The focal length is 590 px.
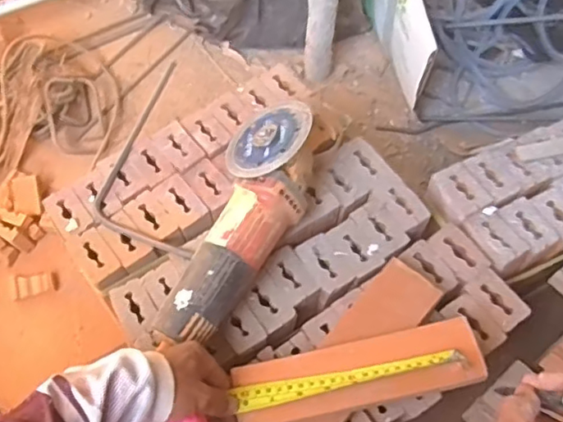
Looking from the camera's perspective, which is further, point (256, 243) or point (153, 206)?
point (153, 206)

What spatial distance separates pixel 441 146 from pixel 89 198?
1.891 ft

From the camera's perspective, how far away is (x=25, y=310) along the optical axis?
0.83m

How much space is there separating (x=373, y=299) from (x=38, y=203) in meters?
0.57

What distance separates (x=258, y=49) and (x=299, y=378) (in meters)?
0.68

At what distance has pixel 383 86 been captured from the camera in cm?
104.3

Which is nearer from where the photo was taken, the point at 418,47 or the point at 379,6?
the point at 418,47

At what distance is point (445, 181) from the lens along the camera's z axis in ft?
2.24

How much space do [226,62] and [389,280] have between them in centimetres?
59.4

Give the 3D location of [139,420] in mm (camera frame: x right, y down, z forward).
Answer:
(-110, 163, 442)

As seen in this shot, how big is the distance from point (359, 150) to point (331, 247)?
0.418 feet

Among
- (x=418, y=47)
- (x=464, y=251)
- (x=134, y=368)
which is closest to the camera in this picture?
(x=134, y=368)

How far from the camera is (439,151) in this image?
97.3 cm

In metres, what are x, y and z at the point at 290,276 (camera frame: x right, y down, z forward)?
(0.009, 0.072, 0.630)

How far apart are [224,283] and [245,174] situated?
4.57 inches

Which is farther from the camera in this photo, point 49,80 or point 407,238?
point 49,80

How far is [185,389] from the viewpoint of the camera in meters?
0.47

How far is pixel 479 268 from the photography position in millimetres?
637

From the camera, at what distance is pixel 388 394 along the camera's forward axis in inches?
20.99

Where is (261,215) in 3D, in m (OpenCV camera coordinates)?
(-0.020, 0.006, 0.579)

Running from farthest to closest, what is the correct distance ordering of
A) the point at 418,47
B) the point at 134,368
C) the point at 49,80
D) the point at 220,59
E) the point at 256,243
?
the point at 220,59 > the point at 49,80 > the point at 418,47 > the point at 256,243 > the point at 134,368

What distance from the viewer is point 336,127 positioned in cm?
70.3

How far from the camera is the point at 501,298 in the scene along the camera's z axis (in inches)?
24.64
